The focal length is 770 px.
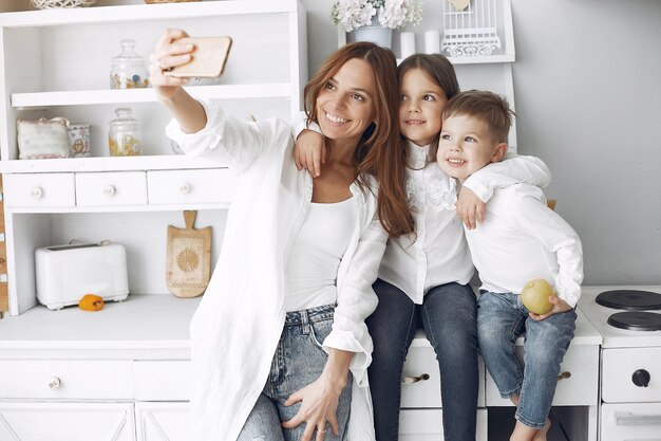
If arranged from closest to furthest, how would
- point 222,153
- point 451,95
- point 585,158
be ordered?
point 222,153
point 451,95
point 585,158

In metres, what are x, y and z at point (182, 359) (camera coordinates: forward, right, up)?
(2.13, -0.41, -0.39)

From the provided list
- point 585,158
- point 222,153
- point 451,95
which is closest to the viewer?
point 222,153

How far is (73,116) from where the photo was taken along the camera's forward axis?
8.59 ft

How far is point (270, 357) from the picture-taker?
71.2 inches

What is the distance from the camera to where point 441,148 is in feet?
6.57

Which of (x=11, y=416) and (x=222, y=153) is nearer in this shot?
(x=222, y=153)

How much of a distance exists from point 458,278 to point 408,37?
777 millimetres

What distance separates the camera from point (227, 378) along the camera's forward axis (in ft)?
5.94

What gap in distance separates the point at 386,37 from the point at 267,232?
2.82 feet

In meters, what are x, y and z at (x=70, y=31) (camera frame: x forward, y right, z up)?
(2.58, -0.88, 0.64)

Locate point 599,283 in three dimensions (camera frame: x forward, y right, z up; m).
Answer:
(2.56, 0.90, -0.21)

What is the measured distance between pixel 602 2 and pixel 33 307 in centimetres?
210

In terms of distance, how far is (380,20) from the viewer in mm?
2340

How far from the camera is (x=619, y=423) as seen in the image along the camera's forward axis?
199cm

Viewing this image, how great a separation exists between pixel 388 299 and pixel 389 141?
425 millimetres

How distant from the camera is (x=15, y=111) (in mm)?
2422

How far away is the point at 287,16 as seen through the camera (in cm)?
242

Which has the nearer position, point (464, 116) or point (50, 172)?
point (464, 116)

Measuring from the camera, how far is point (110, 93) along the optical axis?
234 centimetres

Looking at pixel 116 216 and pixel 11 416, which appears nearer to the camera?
pixel 11 416

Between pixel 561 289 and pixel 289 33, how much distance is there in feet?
3.56

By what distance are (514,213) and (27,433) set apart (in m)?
1.50
